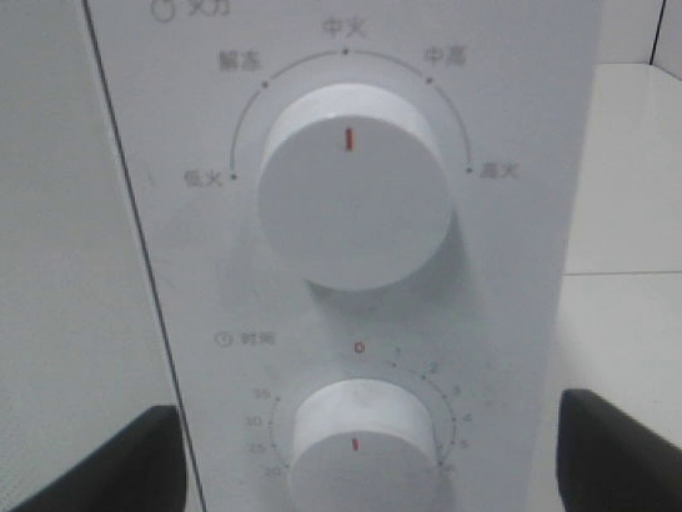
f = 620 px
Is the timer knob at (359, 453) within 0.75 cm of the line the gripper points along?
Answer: no
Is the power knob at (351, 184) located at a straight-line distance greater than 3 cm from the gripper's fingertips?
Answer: yes
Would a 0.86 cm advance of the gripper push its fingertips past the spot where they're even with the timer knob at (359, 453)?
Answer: no
